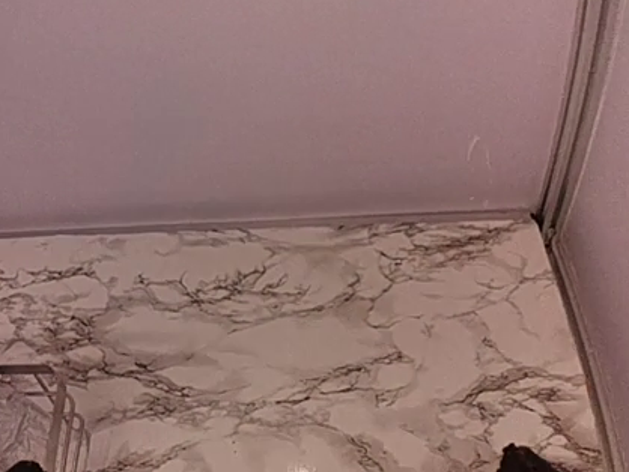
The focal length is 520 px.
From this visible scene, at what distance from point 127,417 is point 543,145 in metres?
0.523

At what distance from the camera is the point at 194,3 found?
0.445m

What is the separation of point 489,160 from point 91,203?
492 mm

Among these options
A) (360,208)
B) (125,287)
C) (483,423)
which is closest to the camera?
(483,423)

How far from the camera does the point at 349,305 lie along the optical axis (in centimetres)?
52.3

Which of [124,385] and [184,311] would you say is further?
[184,311]

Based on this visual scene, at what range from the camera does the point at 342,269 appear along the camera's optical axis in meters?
0.557

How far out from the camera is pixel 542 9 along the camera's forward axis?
1.431 feet

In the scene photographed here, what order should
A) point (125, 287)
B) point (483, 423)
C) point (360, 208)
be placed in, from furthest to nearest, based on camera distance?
point (360, 208), point (125, 287), point (483, 423)

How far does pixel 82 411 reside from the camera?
1.476 feet

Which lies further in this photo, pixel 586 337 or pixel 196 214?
pixel 196 214

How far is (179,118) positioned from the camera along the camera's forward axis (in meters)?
0.534

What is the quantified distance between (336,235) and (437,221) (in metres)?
0.120

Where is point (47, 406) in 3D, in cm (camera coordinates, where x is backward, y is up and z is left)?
(-33.0, -12.6, 19.3)

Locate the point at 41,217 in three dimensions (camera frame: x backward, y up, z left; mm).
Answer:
(-642, 26, 372)

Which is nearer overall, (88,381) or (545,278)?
(88,381)

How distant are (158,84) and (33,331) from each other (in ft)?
1.018

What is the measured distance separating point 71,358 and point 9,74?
0.323 m

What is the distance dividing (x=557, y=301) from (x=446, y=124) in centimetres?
22.1

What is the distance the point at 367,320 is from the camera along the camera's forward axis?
509 mm

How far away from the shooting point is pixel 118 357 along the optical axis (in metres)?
0.495

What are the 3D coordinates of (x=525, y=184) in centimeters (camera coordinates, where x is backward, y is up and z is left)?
(-58.7, 6.1, -25.4)

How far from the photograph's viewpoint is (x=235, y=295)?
21.40 inches
